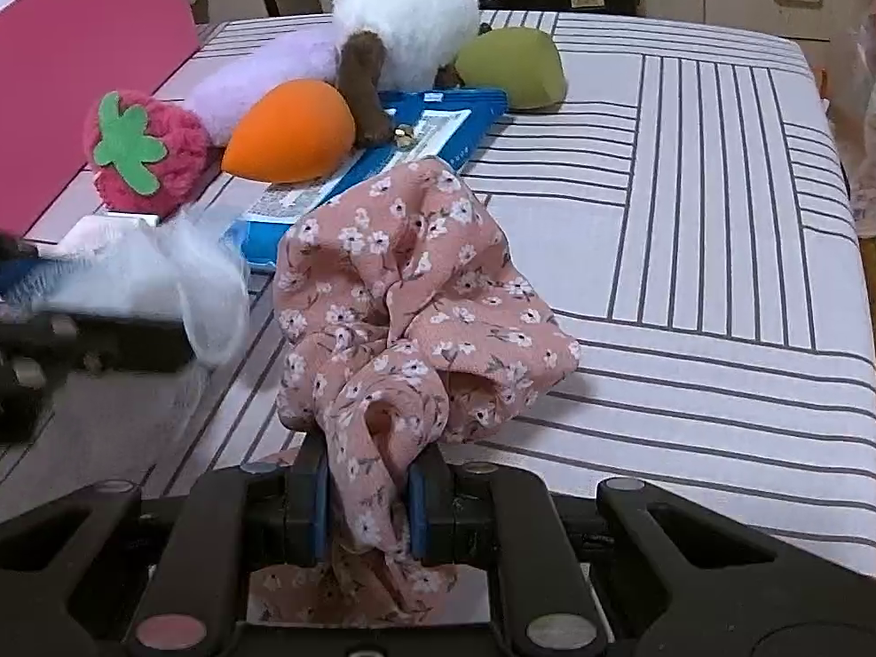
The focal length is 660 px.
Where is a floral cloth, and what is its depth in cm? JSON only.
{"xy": [420, 297], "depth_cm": 13.8}
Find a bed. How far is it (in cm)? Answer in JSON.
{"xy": [713, 209], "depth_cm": 23.1}
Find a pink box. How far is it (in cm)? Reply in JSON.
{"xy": [20, 67], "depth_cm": 30.9}
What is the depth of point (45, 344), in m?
0.15
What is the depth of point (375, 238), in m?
0.14
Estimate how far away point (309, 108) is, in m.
0.25
